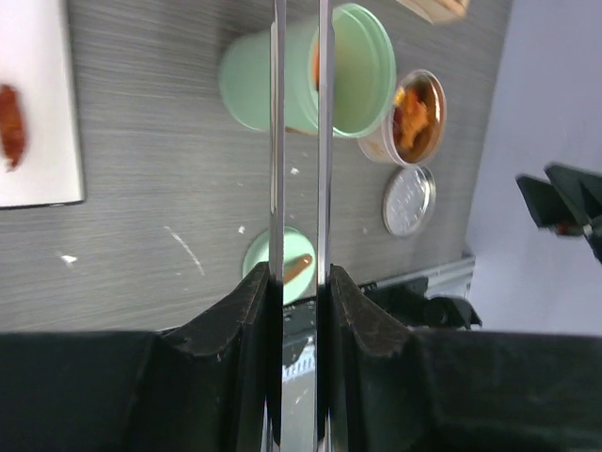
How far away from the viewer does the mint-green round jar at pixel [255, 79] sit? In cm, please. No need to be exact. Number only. 35
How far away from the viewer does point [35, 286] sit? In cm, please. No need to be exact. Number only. 34
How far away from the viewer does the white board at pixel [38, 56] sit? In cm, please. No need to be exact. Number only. 29
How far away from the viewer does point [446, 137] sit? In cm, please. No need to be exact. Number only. 71
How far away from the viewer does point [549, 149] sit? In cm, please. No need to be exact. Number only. 75
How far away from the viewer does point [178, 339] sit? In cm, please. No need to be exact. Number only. 7
